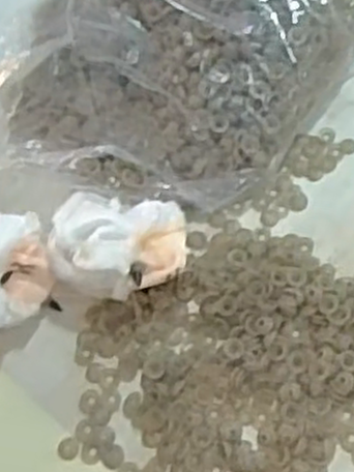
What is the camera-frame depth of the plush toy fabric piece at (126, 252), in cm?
35.3
